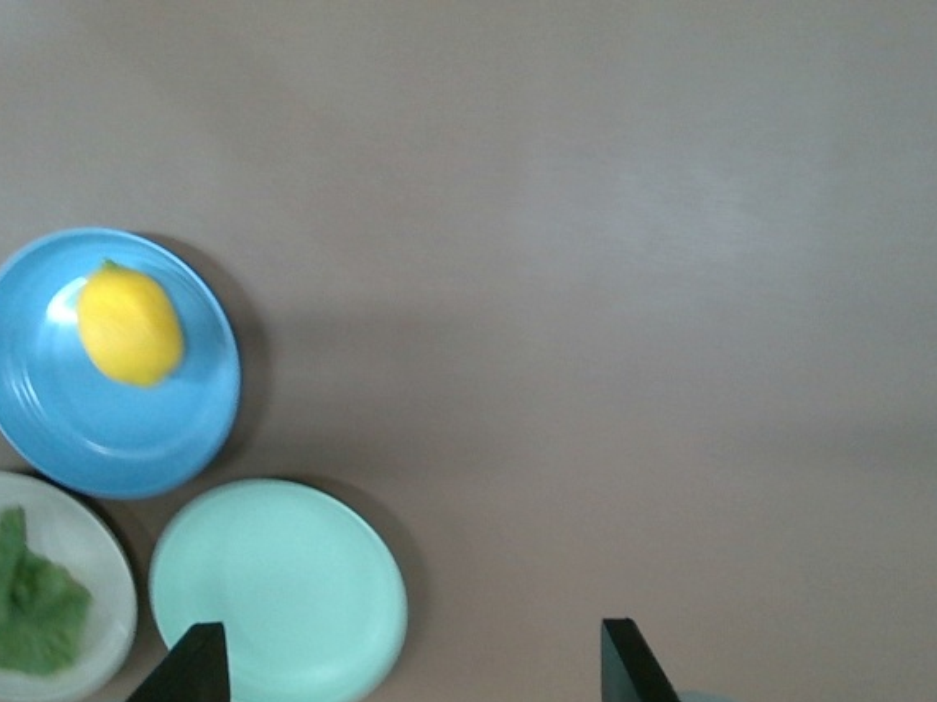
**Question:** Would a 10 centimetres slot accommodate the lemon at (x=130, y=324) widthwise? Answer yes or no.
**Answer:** Yes.

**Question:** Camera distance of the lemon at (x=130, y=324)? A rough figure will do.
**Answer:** 42 centimetres.

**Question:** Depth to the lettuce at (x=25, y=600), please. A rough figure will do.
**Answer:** Depth: 50 centimetres.

